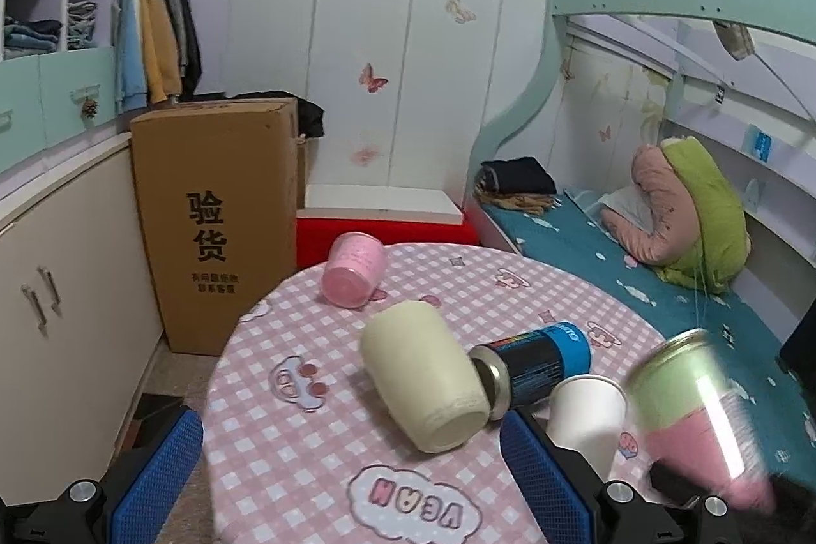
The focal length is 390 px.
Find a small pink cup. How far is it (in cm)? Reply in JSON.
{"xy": [354, 269], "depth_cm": 39.8}
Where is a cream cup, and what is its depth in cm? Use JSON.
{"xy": [424, 375], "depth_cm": 26.0}
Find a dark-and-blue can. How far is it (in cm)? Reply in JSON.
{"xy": [539, 362], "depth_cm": 28.1}
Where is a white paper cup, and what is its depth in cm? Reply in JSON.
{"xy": [584, 419], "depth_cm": 23.4}
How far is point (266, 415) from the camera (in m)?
0.298
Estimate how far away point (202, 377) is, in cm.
122.1
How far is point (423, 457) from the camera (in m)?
0.275
